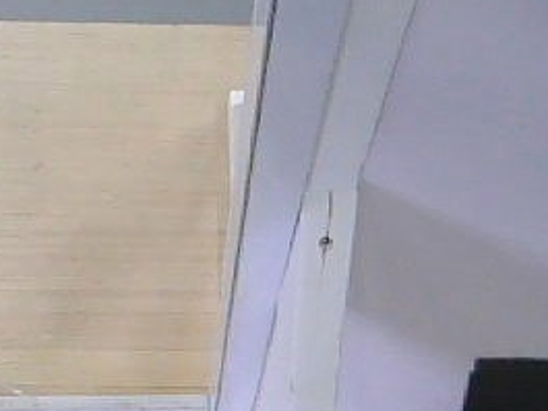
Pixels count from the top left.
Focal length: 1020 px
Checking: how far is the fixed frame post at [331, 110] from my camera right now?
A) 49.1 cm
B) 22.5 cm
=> A
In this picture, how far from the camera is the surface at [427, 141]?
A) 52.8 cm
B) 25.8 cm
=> A
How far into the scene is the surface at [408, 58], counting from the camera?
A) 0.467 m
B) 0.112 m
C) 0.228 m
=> A
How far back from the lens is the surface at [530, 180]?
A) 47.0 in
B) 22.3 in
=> B
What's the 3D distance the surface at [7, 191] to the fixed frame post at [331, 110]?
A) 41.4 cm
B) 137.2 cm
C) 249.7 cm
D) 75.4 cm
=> D
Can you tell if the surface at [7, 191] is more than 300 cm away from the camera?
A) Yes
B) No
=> B
